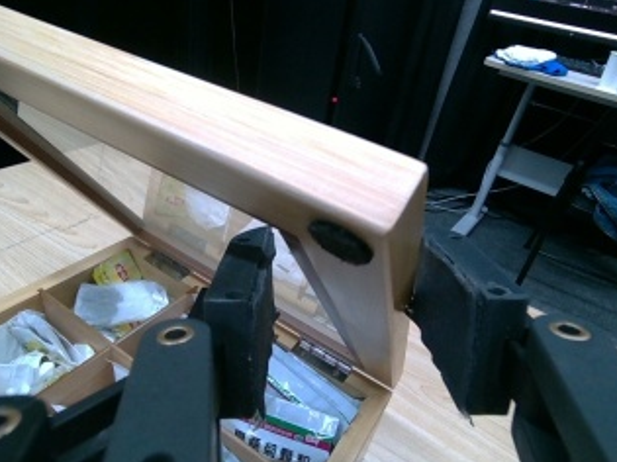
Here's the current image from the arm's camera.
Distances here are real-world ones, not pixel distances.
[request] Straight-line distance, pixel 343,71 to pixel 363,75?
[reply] Around 0.14 m.
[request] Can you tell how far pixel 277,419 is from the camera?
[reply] Around 0.23 m.
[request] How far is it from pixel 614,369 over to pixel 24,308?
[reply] Around 0.30 m.
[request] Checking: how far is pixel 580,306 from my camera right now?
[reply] Around 1.54 m.
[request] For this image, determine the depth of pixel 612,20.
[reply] Around 1.59 m.
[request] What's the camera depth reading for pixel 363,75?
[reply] Around 1.67 m.
